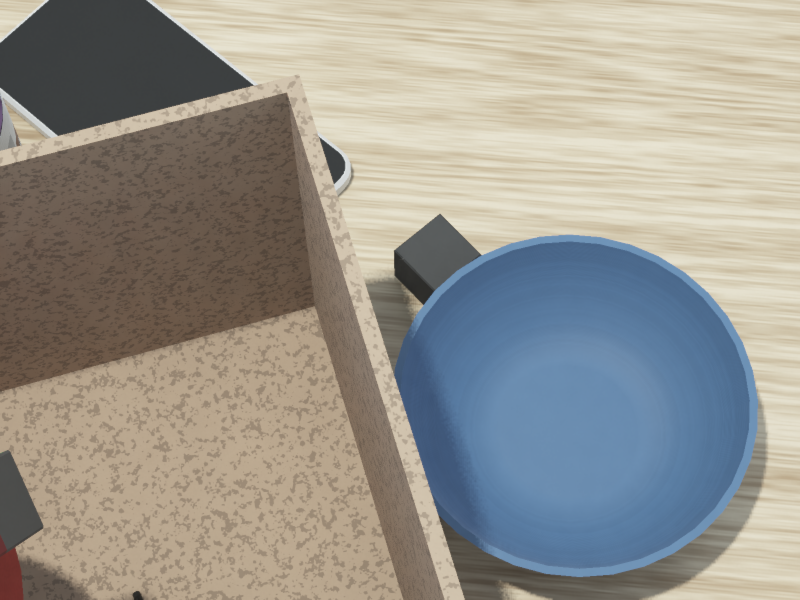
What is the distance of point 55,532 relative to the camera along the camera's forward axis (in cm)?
68.8

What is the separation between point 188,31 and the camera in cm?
77.3

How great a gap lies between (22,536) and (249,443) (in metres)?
0.186

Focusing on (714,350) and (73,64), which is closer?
(714,350)

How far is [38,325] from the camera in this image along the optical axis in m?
0.670

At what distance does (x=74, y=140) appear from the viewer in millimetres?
567

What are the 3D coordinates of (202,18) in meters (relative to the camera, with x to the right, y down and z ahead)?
(-0.085, -0.122, 0.785)

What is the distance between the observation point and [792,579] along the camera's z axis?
681 mm

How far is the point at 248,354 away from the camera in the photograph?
71.7cm

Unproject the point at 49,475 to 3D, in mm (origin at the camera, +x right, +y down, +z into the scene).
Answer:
(-135, 68, 698)

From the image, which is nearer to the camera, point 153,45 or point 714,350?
point 714,350

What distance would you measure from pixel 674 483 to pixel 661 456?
1.4cm

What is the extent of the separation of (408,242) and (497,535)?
0.402 ft

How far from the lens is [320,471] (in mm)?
697

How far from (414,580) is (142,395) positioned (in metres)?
0.165

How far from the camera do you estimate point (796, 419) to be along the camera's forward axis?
0.707 metres

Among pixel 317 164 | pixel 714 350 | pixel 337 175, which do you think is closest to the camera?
pixel 317 164

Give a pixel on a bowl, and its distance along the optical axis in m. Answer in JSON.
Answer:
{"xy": [577, 405], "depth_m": 0.706}
